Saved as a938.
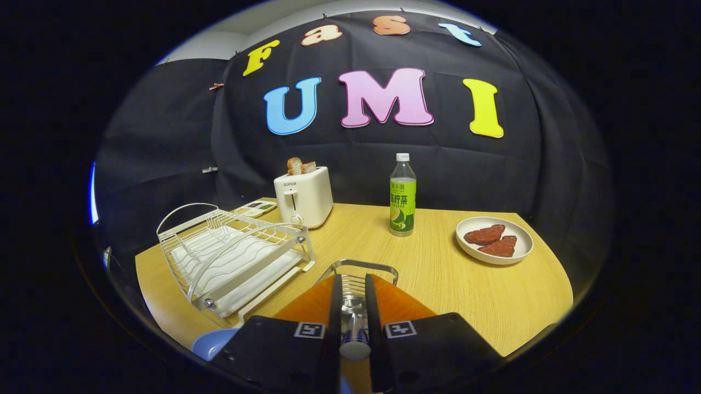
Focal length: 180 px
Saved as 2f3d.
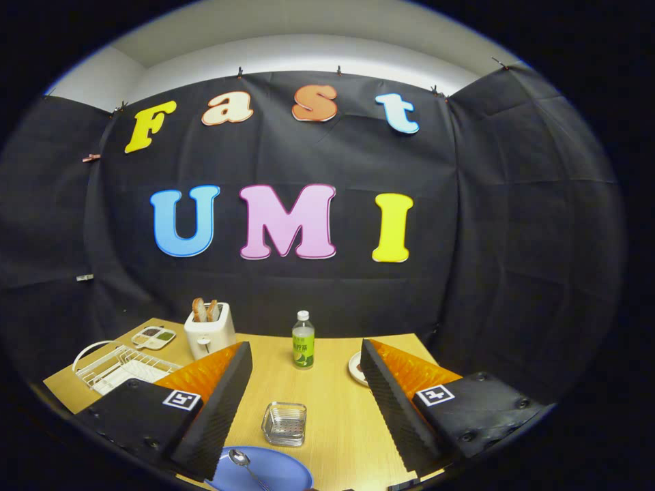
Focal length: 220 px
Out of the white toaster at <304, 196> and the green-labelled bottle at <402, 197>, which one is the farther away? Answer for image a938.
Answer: The white toaster.
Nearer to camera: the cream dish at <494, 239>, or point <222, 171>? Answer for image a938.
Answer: The cream dish at <494, 239>.
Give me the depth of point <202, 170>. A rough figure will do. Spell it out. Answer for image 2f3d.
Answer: Twenty-nine inches.
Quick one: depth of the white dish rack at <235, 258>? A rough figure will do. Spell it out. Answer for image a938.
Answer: Thirteen inches.
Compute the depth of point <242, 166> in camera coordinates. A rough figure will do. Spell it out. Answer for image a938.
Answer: Thirty-four inches.
